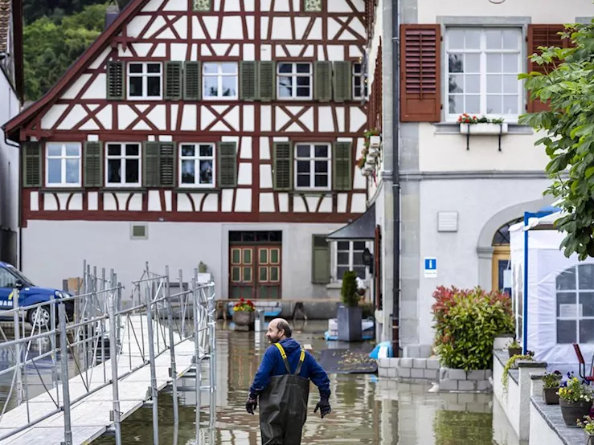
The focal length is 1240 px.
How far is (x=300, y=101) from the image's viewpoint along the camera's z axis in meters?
36.7

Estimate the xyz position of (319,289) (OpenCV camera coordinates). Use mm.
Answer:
(659, 1971, 36521)

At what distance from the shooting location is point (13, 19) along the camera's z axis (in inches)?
1547

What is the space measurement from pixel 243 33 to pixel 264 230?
5.81 m

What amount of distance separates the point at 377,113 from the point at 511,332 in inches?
291

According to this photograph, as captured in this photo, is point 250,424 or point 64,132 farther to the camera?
point 64,132

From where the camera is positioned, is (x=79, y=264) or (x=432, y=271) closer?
(x=432, y=271)

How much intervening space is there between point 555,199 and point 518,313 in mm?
2361

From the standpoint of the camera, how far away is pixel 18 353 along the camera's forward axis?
10069 millimetres

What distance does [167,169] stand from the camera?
1427 inches

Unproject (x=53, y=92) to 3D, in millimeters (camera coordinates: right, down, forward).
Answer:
(-7031, -3753, 35639)

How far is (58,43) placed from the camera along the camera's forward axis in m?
59.3

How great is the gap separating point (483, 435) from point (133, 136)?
2367 cm

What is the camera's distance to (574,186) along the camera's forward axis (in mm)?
10655

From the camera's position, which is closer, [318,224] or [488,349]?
[488,349]

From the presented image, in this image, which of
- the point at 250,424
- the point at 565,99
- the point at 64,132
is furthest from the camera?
the point at 64,132

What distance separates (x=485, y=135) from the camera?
2068cm

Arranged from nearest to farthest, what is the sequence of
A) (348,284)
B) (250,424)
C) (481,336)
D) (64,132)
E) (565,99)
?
(565,99), (250,424), (481,336), (348,284), (64,132)

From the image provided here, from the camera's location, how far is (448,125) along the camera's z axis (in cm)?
2076

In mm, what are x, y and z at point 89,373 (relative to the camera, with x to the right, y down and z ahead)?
(-2240, 1628, 13299)

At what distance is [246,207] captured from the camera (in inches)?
1443

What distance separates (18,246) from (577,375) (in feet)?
75.4

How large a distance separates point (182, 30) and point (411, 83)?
16.7 m
